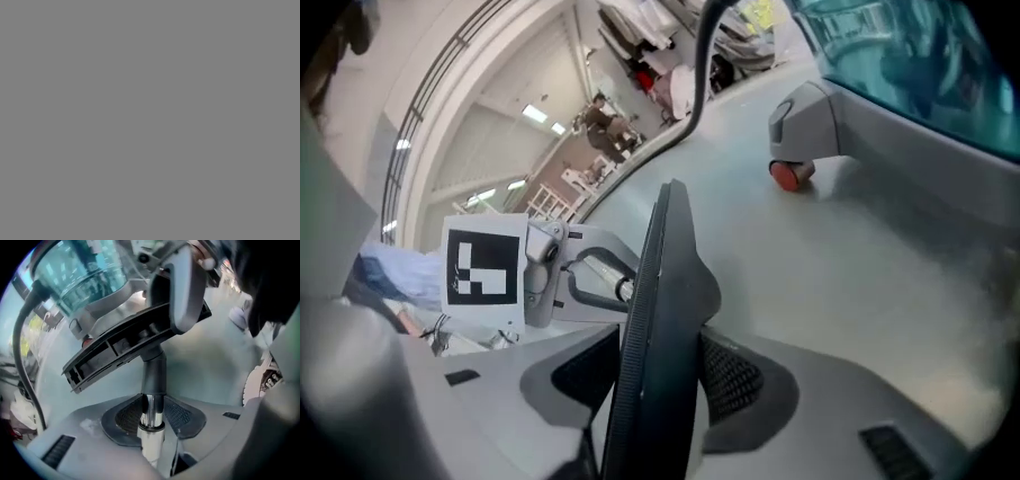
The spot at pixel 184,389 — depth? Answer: 11.9 centimetres.
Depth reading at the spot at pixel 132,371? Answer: 14.3 centimetres.
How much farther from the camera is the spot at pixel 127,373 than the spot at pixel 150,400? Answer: 5.0 centimetres.
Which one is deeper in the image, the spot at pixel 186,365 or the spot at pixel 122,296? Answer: The spot at pixel 122,296.
